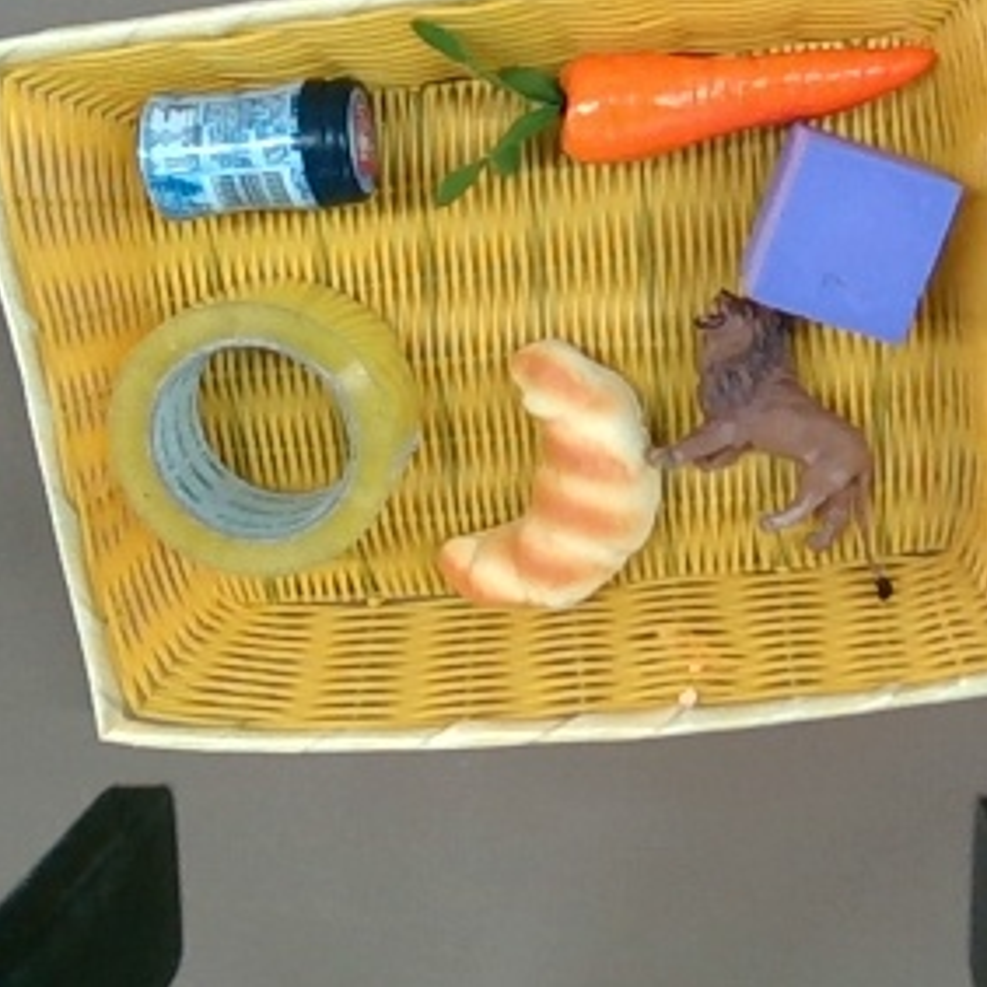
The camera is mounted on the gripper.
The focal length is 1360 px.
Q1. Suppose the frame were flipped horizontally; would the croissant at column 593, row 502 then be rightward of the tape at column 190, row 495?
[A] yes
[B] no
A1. B

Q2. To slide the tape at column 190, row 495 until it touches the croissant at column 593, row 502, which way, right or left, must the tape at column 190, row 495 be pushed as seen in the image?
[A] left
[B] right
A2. B

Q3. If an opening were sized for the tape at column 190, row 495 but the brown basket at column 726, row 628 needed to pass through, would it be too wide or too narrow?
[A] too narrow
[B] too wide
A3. A

